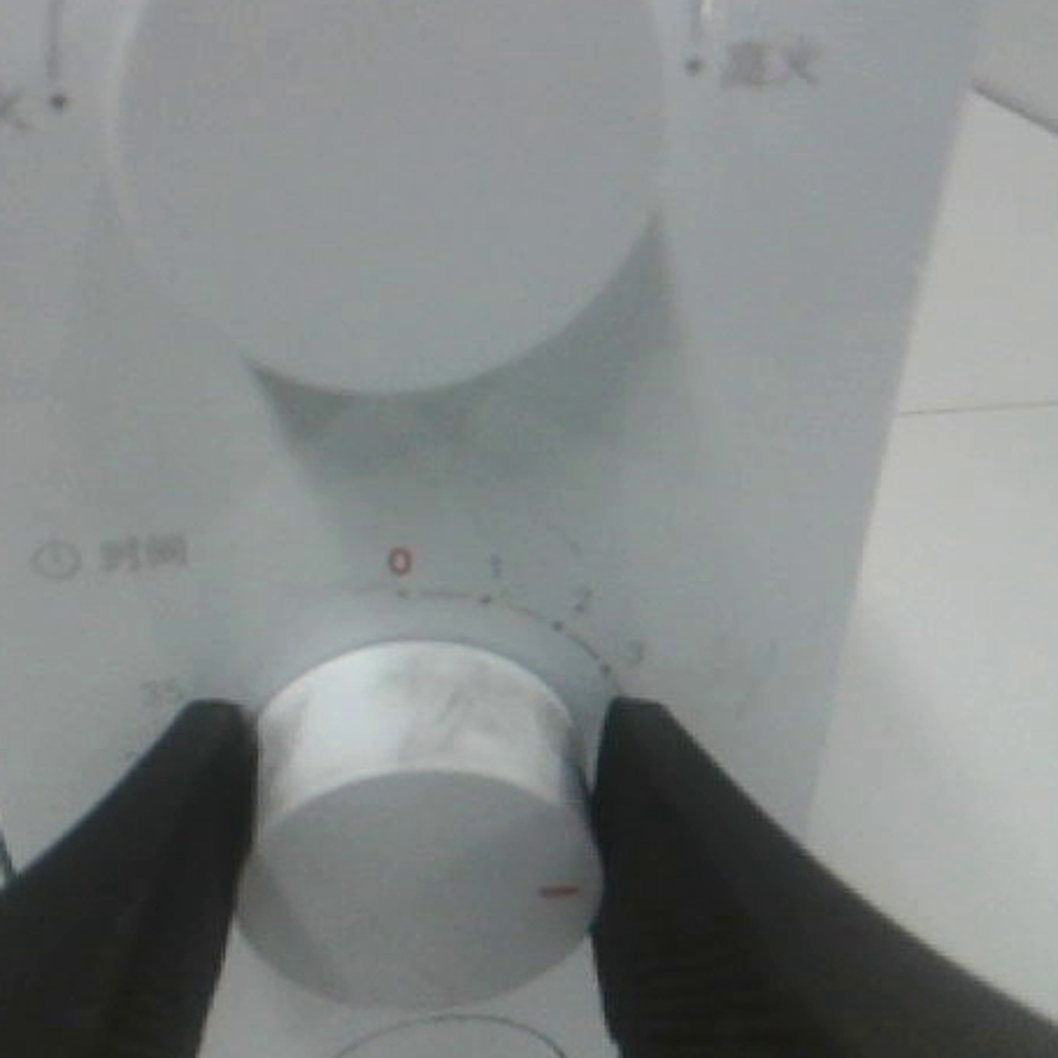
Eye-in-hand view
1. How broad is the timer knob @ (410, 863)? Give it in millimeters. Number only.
30
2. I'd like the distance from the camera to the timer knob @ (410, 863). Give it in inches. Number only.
4.2
